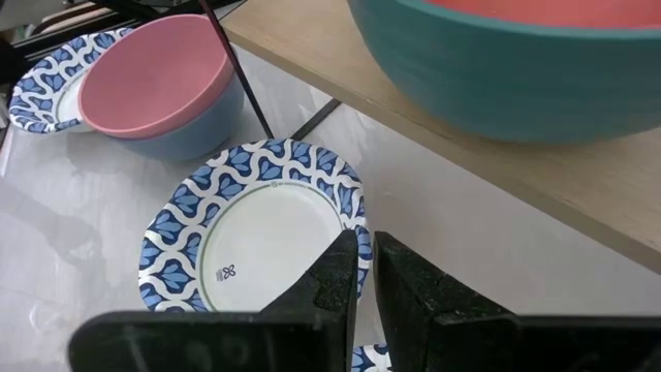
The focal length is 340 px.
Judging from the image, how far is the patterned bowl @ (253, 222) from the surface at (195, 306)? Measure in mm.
~84 mm
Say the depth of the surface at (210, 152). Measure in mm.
It's about 365 mm away.
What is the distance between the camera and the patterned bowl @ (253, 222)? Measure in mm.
Roughly 305 mm from the viewpoint.
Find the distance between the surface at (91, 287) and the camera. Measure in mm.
Looks like 306 mm.
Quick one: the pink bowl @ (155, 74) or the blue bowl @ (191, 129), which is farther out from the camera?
The pink bowl is deeper.
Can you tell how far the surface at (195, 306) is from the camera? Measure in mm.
Roughly 257 mm from the viewpoint.
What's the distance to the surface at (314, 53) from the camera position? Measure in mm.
Estimated at 193 mm.
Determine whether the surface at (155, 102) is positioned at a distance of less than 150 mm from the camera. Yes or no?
No
